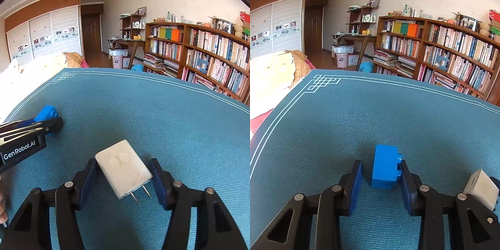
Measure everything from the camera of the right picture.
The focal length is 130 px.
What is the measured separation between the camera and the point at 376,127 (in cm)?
17.3

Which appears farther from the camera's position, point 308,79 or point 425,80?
point 425,80

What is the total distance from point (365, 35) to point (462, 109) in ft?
6.365

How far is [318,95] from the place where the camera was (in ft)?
0.719

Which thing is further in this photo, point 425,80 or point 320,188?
point 425,80

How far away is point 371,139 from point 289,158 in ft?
0.347

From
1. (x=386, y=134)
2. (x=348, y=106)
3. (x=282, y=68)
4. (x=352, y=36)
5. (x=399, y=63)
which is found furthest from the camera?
(x=352, y=36)

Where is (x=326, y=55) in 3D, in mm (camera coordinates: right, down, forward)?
(-1481, -2097, 3266)

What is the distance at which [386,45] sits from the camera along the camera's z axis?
1.572 meters

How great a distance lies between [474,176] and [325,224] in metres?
0.158

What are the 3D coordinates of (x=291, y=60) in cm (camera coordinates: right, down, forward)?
(-65.0, -51.0, 74.6)

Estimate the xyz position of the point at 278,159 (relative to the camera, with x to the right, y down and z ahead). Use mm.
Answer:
(-120, 41, 121)

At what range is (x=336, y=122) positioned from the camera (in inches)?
6.83

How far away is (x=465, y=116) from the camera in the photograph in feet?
0.718

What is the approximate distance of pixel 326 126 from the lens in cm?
16.6

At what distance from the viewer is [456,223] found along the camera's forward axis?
43mm

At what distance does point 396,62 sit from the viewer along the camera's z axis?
1527 millimetres

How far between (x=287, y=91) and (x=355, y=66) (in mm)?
2159

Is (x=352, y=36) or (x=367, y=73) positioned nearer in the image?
(x=367, y=73)

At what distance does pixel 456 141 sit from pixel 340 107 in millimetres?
189

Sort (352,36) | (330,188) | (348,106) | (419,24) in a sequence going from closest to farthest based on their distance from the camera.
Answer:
(330,188) < (348,106) < (419,24) < (352,36)

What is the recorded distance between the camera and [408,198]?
0.069 m

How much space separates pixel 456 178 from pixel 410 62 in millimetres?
1497
